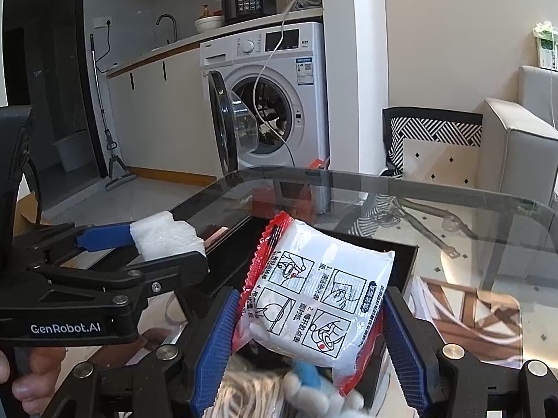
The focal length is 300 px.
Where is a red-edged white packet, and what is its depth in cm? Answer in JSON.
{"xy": [312, 292], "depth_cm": 10.5}
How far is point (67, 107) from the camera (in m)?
2.262
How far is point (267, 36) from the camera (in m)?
1.043
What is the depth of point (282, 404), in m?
0.168
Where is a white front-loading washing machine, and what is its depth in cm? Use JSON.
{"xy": [288, 104], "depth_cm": 116.1}
